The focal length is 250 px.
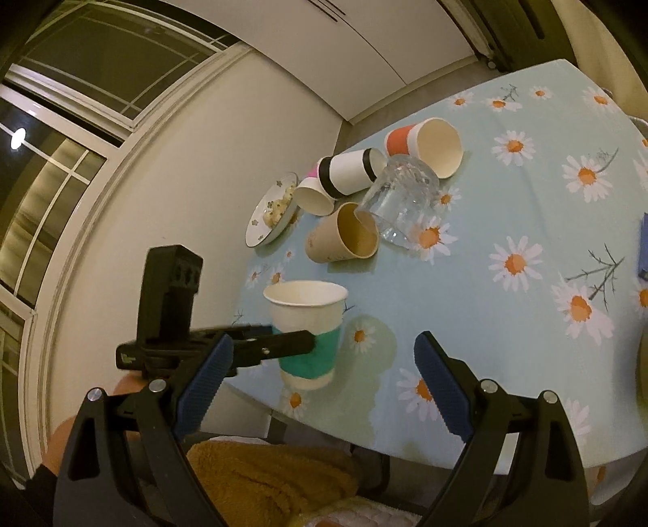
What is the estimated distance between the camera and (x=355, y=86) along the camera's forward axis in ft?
3.988

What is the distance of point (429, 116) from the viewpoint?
327mm

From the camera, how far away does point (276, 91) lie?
3.727 ft

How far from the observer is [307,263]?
415mm

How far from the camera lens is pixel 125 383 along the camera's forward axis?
139 mm

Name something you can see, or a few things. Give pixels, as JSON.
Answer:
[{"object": "mustard cushion", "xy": [263, 483]}, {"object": "clear glass", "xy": [401, 203]}]

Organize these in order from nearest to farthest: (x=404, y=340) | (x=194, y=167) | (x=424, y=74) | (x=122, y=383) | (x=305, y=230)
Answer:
1. (x=122, y=383)
2. (x=404, y=340)
3. (x=305, y=230)
4. (x=194, y=167)
5. (x=424, y=74)

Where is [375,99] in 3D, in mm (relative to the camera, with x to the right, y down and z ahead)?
(345, -1070, 1275)

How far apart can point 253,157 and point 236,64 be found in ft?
2.147

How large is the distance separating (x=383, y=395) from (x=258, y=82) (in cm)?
148.6

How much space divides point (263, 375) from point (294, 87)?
1.565 metres

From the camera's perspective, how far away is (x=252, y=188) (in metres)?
0.970

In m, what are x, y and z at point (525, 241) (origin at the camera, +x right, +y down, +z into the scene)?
(0.183, -0.025, 0.167)

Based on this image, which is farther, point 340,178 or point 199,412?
point 340,178

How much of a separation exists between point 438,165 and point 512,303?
0.573 ft

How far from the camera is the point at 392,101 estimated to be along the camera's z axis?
1.258m

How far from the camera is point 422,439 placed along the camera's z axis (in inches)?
6.54
